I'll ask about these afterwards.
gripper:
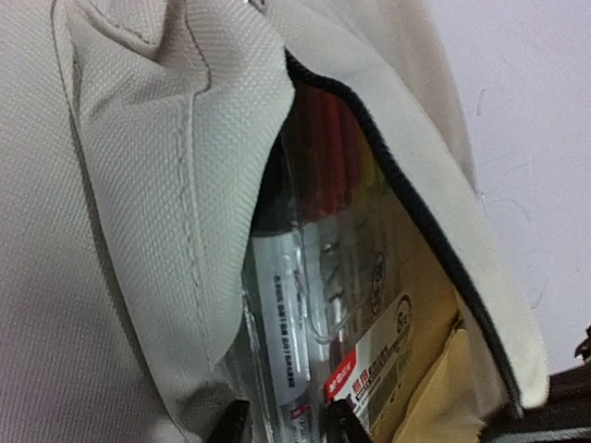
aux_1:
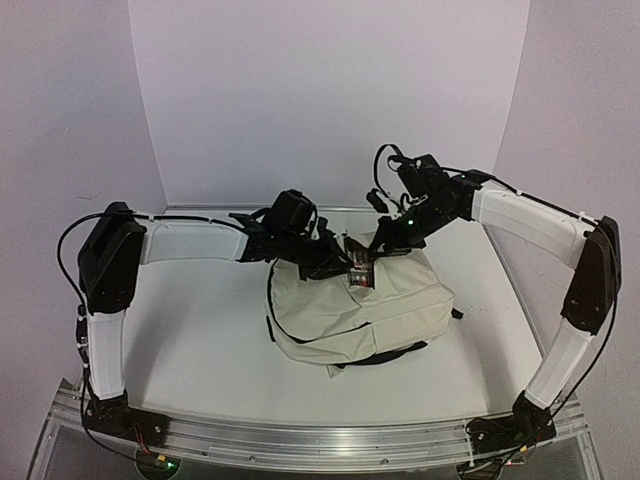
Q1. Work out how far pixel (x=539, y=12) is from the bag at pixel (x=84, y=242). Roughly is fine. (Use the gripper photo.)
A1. 0.61 m

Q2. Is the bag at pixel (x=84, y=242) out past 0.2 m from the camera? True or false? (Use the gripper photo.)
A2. false

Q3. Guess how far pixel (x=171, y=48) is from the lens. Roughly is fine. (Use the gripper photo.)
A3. 0.08 m

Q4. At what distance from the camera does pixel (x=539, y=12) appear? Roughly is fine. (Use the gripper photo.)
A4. 0.40 m

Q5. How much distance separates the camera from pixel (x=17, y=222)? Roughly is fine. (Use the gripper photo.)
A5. 0.06 m

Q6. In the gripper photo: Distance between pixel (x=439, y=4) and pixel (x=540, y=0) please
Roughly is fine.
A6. 0.16 m

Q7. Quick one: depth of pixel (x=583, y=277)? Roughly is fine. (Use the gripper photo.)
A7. 0.44 m

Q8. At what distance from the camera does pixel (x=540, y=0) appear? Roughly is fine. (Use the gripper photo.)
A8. 0.40 m

